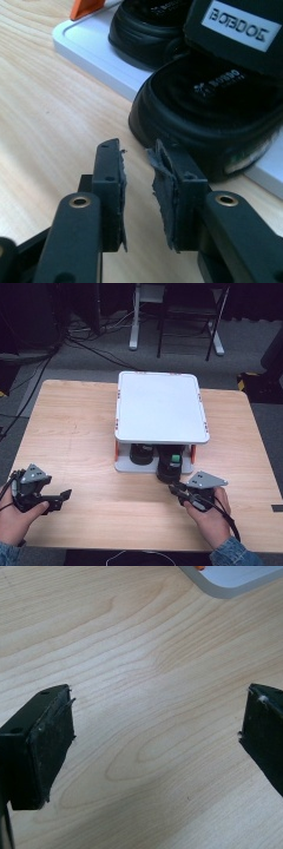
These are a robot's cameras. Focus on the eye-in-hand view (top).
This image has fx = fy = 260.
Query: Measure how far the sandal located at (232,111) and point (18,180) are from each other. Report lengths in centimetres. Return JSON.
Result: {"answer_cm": 12.4}
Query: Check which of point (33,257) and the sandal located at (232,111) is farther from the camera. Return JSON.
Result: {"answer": "sandal located at (232,111)"}
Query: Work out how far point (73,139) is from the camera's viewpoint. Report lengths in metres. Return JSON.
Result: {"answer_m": 0.165}
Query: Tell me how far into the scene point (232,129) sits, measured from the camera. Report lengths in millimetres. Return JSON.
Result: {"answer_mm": 121}
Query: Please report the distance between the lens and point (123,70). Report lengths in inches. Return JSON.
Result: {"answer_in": 7.8}
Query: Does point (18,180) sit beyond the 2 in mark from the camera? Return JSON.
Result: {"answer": true}
